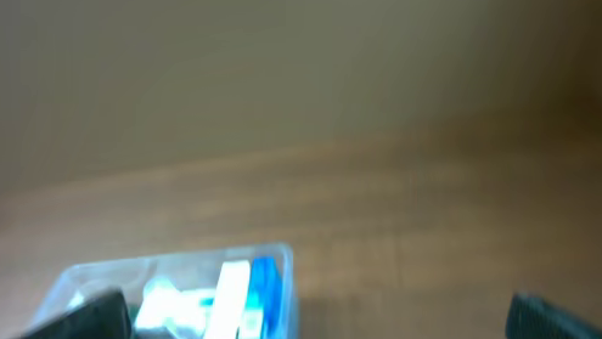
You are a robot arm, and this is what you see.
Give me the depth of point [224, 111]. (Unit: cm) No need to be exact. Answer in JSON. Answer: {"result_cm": 80}
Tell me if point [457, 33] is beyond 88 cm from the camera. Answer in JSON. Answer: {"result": false}
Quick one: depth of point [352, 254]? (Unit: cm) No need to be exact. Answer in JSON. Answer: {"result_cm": 59}
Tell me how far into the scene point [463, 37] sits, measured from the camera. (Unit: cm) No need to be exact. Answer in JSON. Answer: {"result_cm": 70}
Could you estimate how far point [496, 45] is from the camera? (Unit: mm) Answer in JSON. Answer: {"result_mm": 702}
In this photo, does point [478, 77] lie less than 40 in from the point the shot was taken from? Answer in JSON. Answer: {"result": true}
